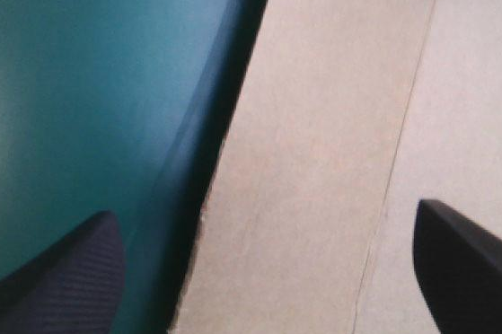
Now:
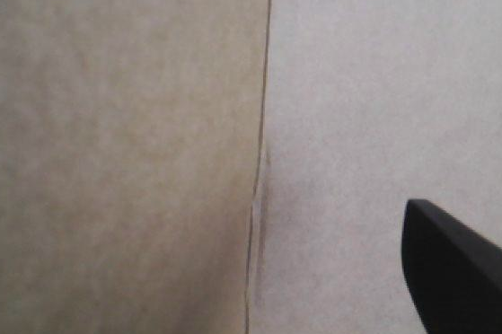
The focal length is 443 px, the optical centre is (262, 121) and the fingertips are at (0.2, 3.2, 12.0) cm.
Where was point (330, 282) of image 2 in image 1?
[416, 322]
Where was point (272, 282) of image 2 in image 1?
[375, 303]
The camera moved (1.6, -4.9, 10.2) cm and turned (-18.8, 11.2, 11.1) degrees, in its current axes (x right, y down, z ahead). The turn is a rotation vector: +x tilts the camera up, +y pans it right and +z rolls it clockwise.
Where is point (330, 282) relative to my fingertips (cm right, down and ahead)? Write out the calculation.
Match in image 1: (416, 322)
Lens distortion: small
Corrected for the turn = (416, 322) rotated by (18.8, -11.2, -11.1) degrees = (334, 139)
Parallax in y = 139 − 282 = -143 px
Pixels from centre = 139 − 121 = 18 px
Depth = (focal length × move down − pixels from centre × move ahead) ÷ parallax = (443 × (-4.9) − 18 × 10.2) ÷ (-143) = (-2170.7 − 183.6) ÷ (-143) = -2354.3 ÷ (-143) = 16.5 cm
Right of the camera = (x − centre x) × depth ÷ focal length = (330 − 262) × 16.5 ÷ 443 = 2.5 cm
Down from the camera = (y − centre y) × depth ÷ focal length = (282 − 121) × 16.5 ÷ 443 = 6.0 cm
Offset = (right, down, depth) − fingertips = (2.5, 6.0, 16.5) − (0.2, 3.2, 12.0) = (2.3, 2.8, 4.5) cm
Between the fingers? no
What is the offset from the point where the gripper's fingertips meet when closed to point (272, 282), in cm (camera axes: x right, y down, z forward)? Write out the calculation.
Match in image 1: (375, 303)
Lens distortion: small
Corrected for the turn = (375, 303) rotated by (18.8, -11.2, -11.1) degrees = (298, 131)
Parallax in y = 131 − 282 = -151 px
Pixels from centre = 131 − 121 = 10 px
Depth = (focal length × move down − pixels from centre × move ahead) ÷ parallax = (443 × (-4.9) − 10 × 10.2) ÷ (-151) = (-2170.7 − 102) ÷ (-151) = -2272.7 ÷ (-151) = 15.1 cm
Right of the camera = (x − centre x) × depth ÷ focal length = (272 − 262) × 15.1 ÷ 443 = 0.3 cm
Down from the camera = (y − centre y) × depth ÷ focal length = (282 − 121) × 15.1 ÷ 443 = 5.5 cm
Offset = (right, down, depth) − fingertips = (0.3, 5.5, 15.1) − (0.2, 3.2, 12.0) = (0.1, 2.3, 3.1) cm
Between the fingers? no
